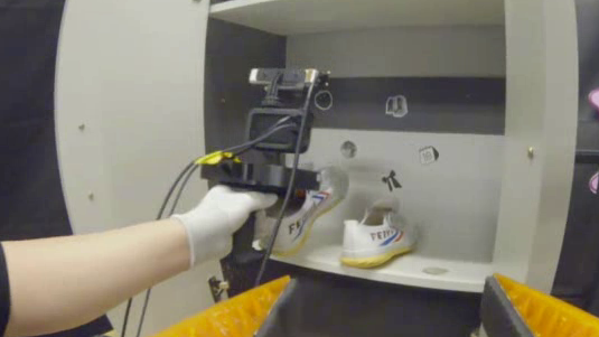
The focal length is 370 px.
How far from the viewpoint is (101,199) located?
0.443m

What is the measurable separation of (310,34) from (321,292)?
0.653 metres

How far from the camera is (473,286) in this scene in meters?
0.418

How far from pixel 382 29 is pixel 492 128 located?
32.3cm

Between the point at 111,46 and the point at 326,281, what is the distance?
699mm

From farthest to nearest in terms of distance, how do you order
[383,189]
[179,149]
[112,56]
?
[383,189] → [179,149] → [112,56]

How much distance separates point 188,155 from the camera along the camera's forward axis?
1.916ft

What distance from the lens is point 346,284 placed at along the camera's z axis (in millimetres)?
792

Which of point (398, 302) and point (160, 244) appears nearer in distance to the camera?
point (160, 244)

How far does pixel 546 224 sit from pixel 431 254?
46.8 centimetres

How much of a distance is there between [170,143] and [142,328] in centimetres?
34.0

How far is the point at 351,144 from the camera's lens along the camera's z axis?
0.766 meters

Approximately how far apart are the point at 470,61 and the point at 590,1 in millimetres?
495

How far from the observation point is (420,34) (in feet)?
2.107

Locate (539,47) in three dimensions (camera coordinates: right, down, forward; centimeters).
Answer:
(11.9, -7.0, 14.3)

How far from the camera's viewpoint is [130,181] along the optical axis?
0.486m

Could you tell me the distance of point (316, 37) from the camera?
76.3cm

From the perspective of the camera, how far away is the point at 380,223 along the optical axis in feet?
1.878

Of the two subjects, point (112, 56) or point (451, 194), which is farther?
point (451, 194)

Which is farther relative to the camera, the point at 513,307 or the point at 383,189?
the point at 383,189

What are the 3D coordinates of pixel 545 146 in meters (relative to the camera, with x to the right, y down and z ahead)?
(0.112, -0.010, 0.137)

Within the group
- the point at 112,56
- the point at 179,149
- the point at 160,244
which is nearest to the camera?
the point at 160,244

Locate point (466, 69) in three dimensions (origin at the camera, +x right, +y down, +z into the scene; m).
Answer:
(0.313, -0.215, 0.608)
